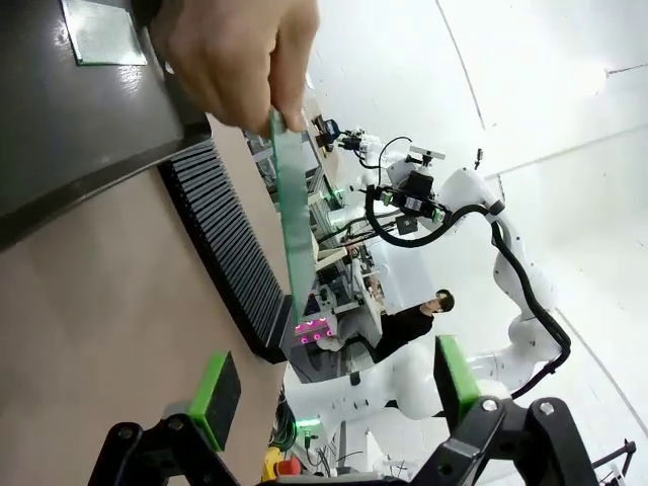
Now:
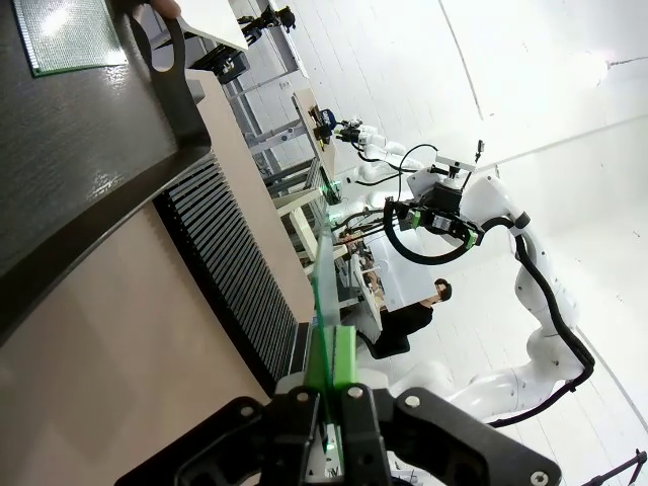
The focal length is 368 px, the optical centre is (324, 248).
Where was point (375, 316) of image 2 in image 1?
[375, 320]
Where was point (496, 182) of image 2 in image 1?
[472, 173]
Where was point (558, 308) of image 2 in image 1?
[532, 288]
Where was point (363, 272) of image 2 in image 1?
[364, 276]
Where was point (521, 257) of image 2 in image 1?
[497, 243]
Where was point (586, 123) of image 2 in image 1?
[588, 133]
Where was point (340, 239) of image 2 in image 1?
[341, 243]
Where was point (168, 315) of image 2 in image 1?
[165, 259]
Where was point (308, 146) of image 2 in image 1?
[313, 155]
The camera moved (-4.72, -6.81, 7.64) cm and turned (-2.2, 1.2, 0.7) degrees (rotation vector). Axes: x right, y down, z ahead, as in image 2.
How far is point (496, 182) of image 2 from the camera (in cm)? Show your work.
Match in image 1: (472, 173)
Lens distortion: too large to triangulate
Depth by eye ≈ 73.5 cm
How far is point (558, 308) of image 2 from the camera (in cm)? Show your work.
Match in image 1: (532, 288)
Lens distortion: too large to triangulate
Depth by eye ≈ 66.5 cm
